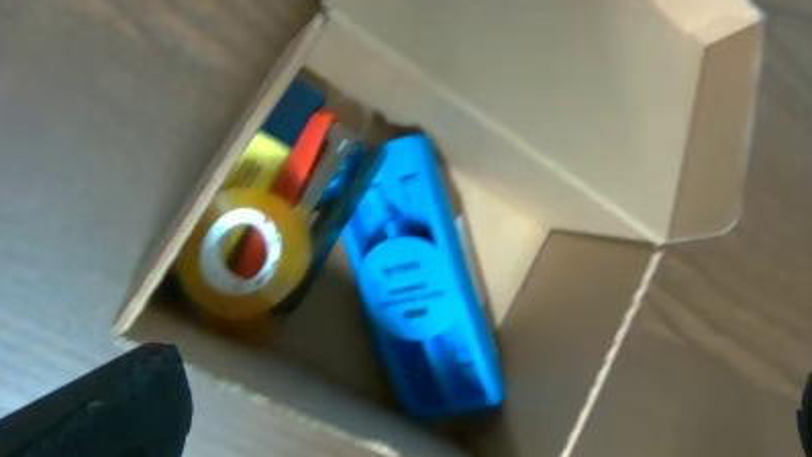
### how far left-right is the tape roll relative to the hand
11.2 cm left or so.

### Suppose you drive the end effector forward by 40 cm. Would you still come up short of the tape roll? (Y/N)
N.

